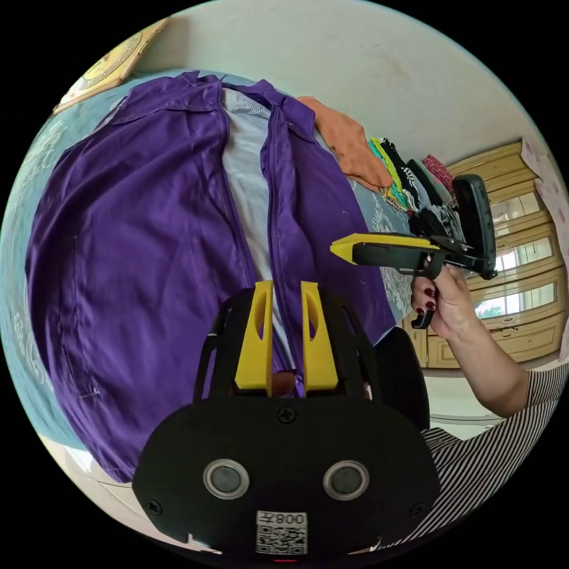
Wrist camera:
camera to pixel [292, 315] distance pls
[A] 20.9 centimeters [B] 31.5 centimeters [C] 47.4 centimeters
[A]
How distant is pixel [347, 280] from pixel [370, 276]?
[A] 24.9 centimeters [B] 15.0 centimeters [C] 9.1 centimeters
[C]
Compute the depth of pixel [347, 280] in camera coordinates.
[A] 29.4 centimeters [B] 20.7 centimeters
[A]
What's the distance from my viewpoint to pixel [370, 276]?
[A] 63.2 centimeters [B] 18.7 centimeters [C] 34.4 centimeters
[C]
